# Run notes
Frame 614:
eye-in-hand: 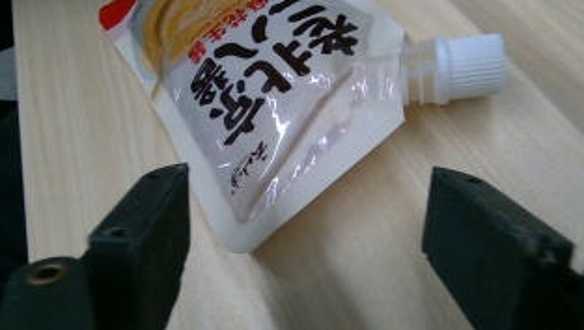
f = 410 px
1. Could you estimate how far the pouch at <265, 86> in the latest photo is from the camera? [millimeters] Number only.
136
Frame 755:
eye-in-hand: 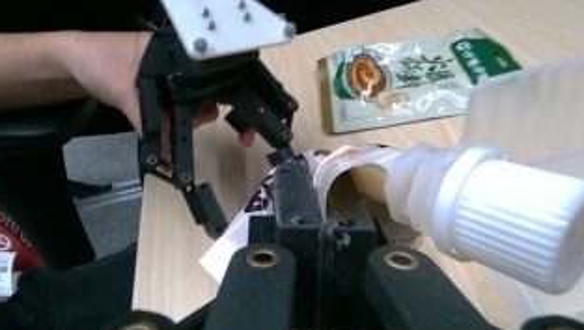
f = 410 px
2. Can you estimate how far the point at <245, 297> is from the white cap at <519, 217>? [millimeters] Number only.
52
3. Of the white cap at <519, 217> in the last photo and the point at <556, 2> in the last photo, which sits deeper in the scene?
point at <556, 2> in the last photo
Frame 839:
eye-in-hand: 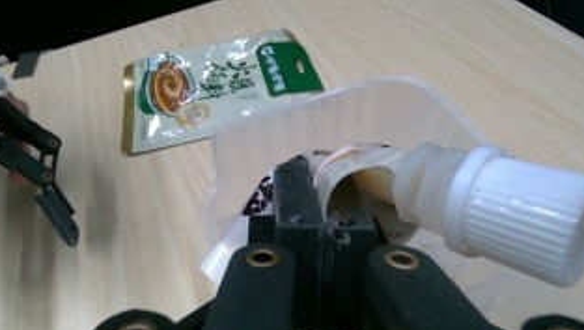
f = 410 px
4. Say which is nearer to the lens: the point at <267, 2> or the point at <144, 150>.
point at <144, 150>
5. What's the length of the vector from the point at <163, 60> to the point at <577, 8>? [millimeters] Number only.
1297
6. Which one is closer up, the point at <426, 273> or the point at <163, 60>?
point at <426, 273>
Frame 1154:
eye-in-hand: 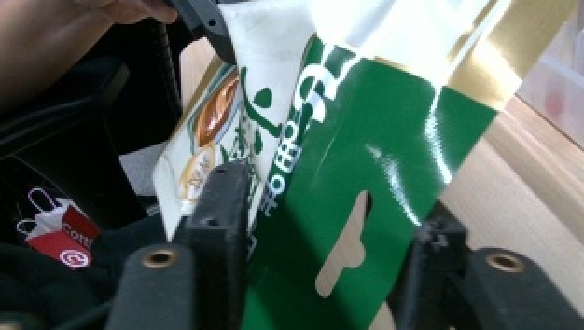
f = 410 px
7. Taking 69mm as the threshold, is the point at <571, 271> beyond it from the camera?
yes
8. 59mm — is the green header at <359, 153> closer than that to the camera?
no
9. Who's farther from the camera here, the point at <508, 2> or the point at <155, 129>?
point at <155, 129>
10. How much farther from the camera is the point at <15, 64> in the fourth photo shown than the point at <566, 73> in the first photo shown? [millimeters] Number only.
218
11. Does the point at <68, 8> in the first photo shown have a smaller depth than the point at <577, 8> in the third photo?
yes
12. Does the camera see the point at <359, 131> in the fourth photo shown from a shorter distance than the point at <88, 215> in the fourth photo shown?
yes
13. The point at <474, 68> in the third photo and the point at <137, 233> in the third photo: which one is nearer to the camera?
point at <137, 233> in the third photo
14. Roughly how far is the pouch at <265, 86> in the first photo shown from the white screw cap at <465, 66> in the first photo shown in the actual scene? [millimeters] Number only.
62
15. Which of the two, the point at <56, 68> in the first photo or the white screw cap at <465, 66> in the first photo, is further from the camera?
point at <56, 68> in the first photo
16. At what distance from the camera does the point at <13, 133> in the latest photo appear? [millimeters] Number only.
377
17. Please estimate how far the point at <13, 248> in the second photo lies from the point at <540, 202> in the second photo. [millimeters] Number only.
1333
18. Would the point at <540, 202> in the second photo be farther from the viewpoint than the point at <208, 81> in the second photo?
no
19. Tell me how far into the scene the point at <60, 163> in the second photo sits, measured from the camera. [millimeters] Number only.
424
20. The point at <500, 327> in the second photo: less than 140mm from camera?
no
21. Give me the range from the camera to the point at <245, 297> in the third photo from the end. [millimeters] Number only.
61
